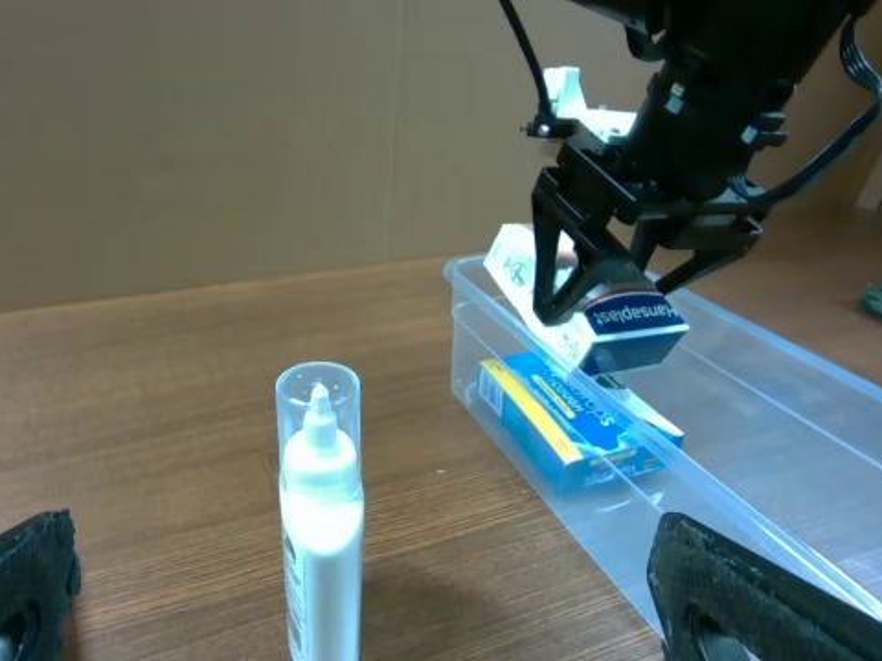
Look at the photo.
After going 40 cm forward, am I still short of the container at <813, 465>? True or false? -> false
Estimate how far the container at <813, 465> sits to the left or right of the gripper tips. (Unit: cm) -> 27.4 cm right
